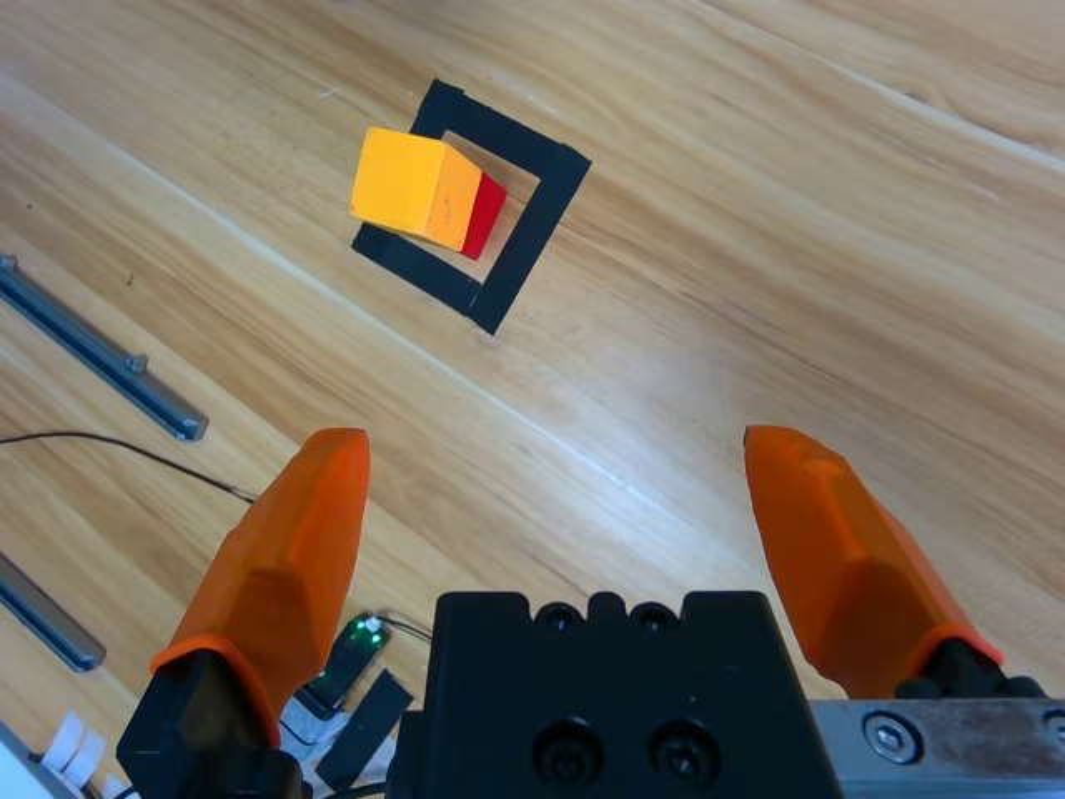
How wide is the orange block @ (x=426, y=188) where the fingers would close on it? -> 5.1 centimeters
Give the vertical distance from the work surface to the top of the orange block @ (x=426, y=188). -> 8.2 centimeters
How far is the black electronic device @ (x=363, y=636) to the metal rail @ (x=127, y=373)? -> 22.4 centimeters
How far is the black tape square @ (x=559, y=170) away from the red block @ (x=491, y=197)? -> 3.9 centimeters
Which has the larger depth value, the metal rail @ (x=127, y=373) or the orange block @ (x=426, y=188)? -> the metal rail
